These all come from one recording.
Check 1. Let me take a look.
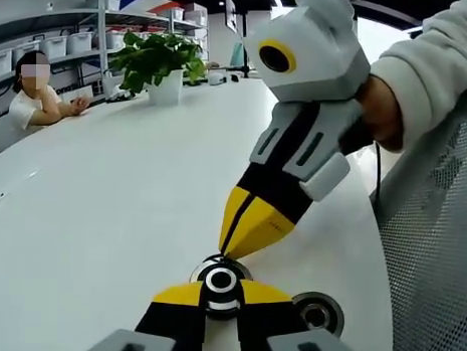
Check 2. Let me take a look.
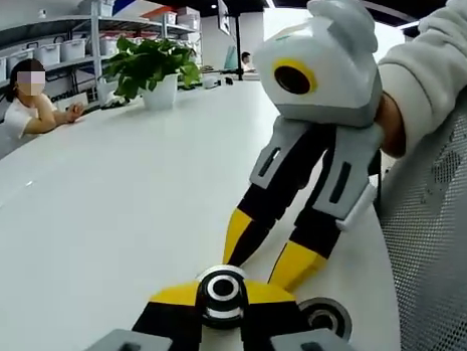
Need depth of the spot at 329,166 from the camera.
It's about 4.9 in away.
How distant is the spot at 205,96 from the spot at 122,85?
About 15.8 in.
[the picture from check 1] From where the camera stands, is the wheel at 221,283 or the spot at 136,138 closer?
The wheel at 221,283 is closer to the camera.
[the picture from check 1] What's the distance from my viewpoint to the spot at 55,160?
13.9 in.
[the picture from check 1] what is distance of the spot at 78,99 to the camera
Maybe 30.0 in.
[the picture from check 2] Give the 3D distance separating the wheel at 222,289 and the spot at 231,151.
Roughly 10.1 in.
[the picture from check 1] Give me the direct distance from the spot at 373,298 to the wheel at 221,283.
roughly 4.7 in
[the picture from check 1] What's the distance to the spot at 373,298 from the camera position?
4.7 in.
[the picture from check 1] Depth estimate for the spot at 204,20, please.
146.5 in.
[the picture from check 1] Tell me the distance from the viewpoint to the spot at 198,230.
Looks like 7.6 in.
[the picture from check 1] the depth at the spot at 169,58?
The depth is 24.9 in.
